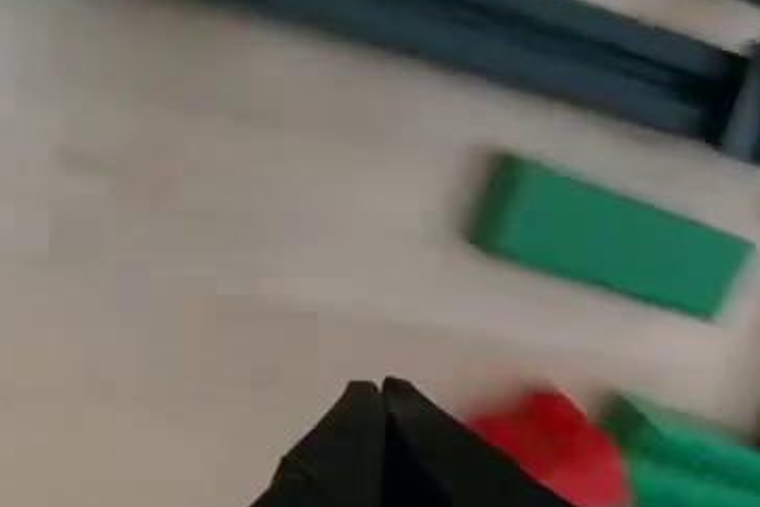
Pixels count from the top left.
I'm curious how wide the long green plastic brick at [554, 224] is.
22 mm.
How far does the camera sit from the red block?
179 mm.
Find the real distance, not the image one, between the long green plastic brick at [554, 224] and the red block at [540, 430].
56 mm.
